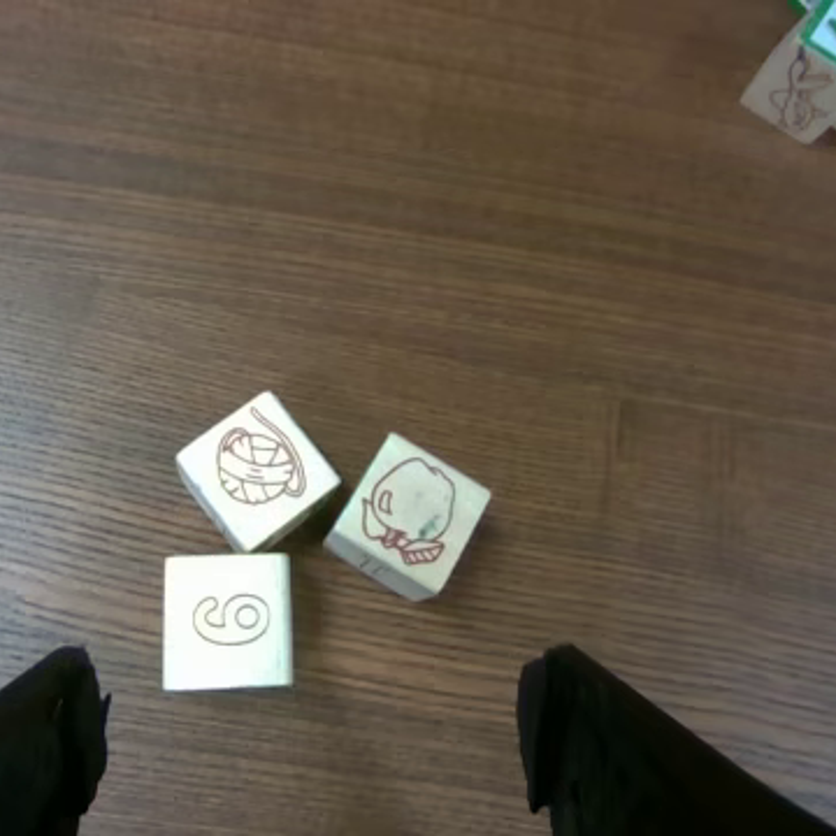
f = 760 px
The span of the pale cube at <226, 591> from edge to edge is 2.8 cm.
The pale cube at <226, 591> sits 17.4 cm from the camera.
